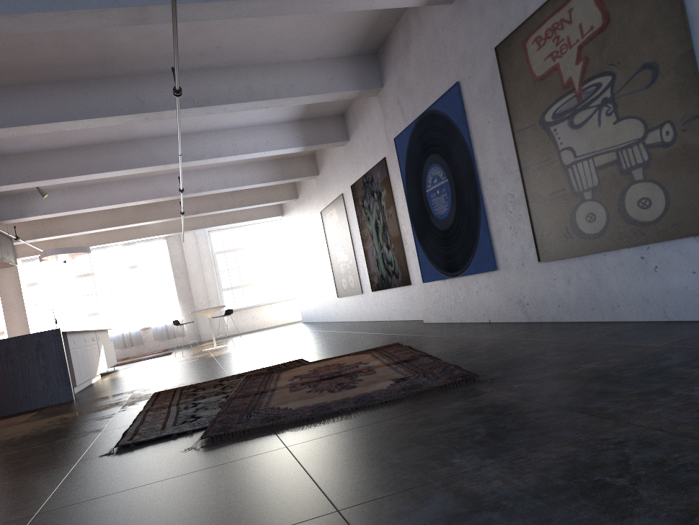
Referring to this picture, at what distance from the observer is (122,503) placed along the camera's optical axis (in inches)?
105

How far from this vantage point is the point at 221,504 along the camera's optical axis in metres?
2.34

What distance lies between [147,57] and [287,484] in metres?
6.86

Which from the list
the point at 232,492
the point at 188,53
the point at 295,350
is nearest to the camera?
the point at 232,492

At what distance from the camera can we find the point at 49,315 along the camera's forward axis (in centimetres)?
1904

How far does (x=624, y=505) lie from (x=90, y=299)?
868 inches

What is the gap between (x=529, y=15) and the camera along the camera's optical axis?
18.2ft

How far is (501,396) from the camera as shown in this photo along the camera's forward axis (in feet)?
10.4

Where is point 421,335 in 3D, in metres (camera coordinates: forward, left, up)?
(7.41, -0.85, -0.85)

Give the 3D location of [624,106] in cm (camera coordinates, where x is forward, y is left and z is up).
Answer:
(459, -200, 114)

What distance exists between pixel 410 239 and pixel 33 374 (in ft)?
17.5

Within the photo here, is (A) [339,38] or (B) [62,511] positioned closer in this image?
(B) [62,511]

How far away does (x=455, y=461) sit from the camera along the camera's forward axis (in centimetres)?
225

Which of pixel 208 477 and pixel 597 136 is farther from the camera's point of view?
pixel 597 136

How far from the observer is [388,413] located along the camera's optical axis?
3343 millimetres

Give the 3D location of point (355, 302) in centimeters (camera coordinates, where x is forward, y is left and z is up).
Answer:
(1386, -14, -87)

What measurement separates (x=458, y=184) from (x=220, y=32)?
3.33 m

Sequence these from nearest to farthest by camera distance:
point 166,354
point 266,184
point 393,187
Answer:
point 393,187 → point 266,184 → point 166,354

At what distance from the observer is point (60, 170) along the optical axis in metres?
10.9

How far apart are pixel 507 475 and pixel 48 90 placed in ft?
26.4

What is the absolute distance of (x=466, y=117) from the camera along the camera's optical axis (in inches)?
275

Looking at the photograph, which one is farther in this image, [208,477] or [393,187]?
[393,187]

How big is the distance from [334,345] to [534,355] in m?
4.70
